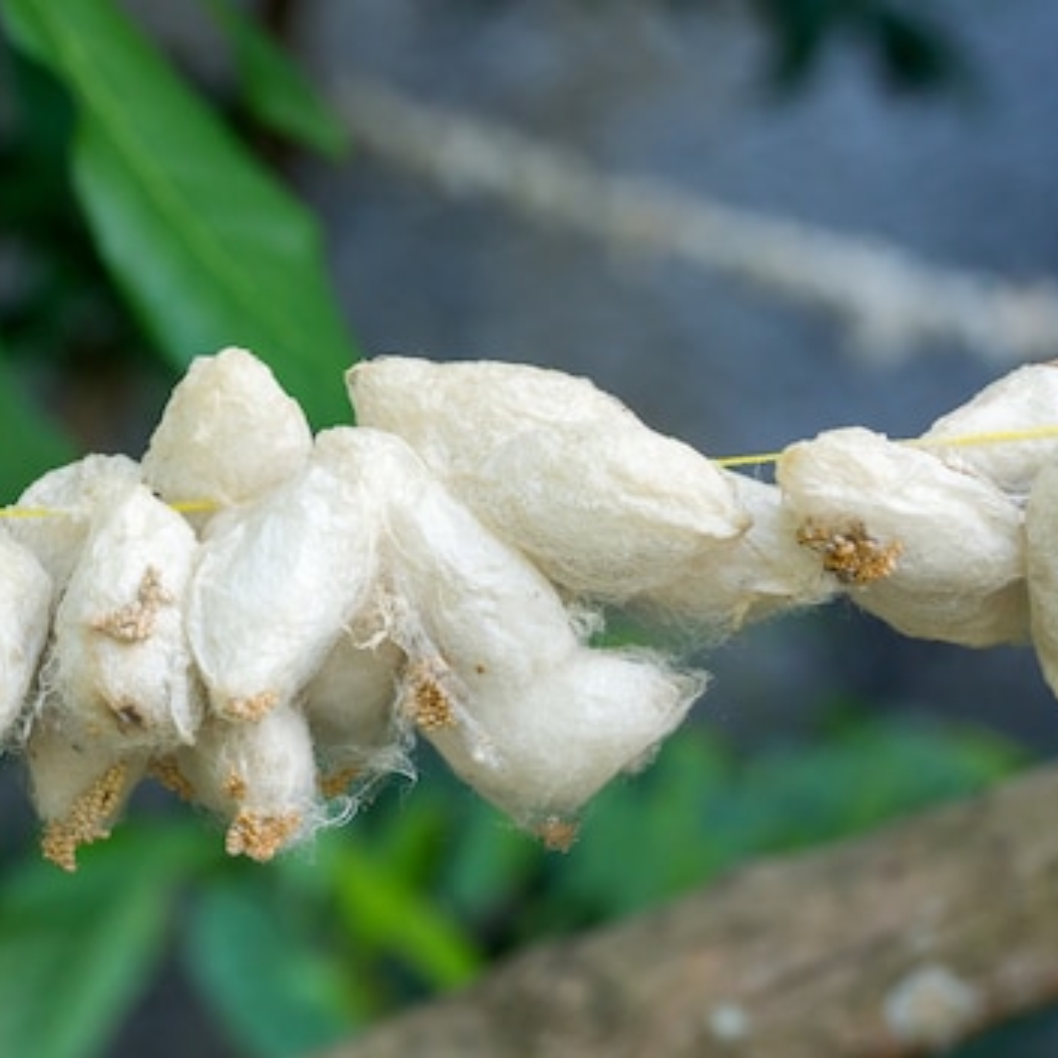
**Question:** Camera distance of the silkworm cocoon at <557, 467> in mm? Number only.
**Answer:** 374

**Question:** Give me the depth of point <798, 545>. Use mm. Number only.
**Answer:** 382

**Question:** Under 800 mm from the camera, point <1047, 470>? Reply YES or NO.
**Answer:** YES

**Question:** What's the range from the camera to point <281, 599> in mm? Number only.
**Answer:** 366

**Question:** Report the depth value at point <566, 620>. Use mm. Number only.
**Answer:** 381

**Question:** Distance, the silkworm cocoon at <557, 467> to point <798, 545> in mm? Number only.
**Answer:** 32

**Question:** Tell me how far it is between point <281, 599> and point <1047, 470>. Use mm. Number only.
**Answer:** 93

